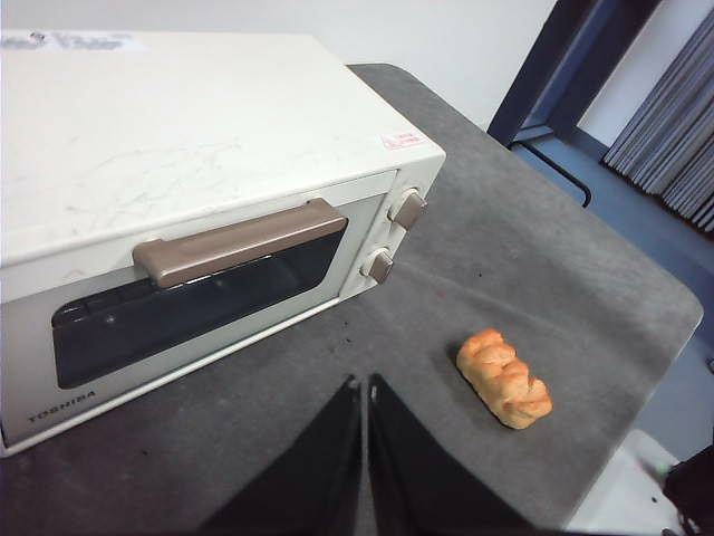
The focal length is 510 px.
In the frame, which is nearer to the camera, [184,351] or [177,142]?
[177,142]

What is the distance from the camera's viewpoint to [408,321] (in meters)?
0.58

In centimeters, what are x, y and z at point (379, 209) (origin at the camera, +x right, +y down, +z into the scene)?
(1.2, -5.1, 43.0)

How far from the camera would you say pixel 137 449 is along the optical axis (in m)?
0.38

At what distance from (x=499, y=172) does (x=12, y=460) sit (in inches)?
32.39

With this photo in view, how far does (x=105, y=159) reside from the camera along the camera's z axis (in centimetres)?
28.3

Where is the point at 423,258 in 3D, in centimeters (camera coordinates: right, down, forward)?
(7.7, -1.3, 67.0)

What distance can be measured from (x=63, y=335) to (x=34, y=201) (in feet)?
0.27

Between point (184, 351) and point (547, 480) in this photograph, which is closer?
point (184, 351)

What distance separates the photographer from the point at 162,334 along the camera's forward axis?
1.169 ft

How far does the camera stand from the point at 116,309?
0.30 m

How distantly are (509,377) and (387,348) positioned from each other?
126 mm

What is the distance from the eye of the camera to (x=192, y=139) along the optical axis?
1.063 feet

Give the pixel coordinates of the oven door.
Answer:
[190,296]

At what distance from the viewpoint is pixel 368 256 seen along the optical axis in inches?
19.20

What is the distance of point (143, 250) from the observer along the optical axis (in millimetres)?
266

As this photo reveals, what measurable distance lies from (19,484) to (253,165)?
0.27m

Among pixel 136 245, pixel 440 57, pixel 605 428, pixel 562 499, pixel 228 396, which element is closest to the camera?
pixel 136 245

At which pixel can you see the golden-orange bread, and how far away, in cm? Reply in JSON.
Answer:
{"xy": [504, 376], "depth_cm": 50.7}
